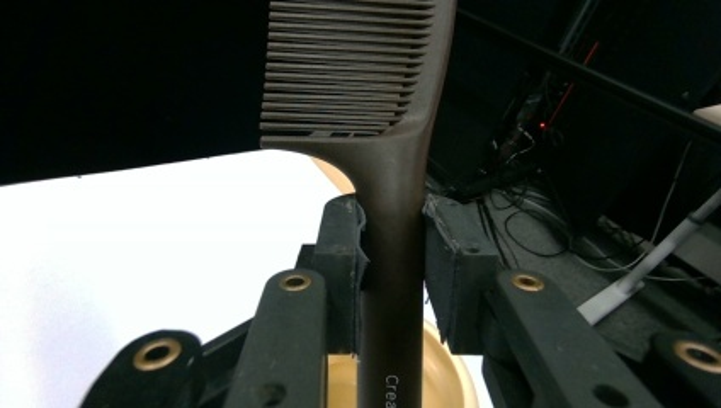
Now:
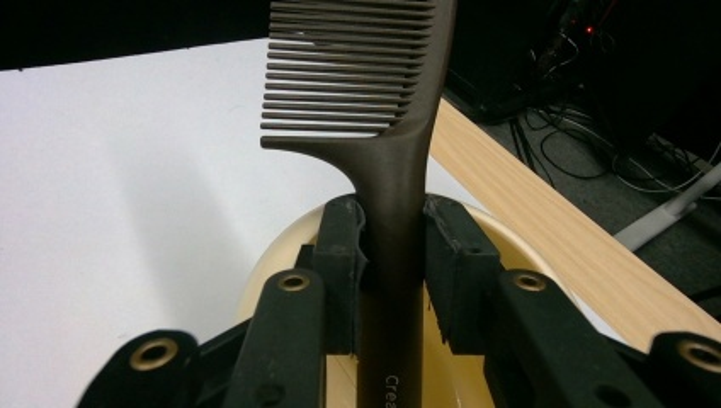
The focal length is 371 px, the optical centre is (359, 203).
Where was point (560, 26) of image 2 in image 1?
[517, 121]
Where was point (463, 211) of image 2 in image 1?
on the gripper
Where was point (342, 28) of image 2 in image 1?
moved
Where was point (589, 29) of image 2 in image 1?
[542, 125]
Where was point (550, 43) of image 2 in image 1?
[509, 134]
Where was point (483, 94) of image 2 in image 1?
[453, 176]
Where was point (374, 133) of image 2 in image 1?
moved
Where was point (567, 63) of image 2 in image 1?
[525, 152]
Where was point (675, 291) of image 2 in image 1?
hidden
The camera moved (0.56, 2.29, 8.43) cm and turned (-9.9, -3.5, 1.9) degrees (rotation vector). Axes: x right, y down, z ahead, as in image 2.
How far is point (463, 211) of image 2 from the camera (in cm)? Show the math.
Match in image 1: it moves with the camera, so can't triangulate
Estimated depth ≈ 9.2 cm
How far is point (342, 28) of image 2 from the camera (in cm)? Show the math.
Match in image 1: it moved, so can't triangulate
Estimated depth ≈ 9.3 cm
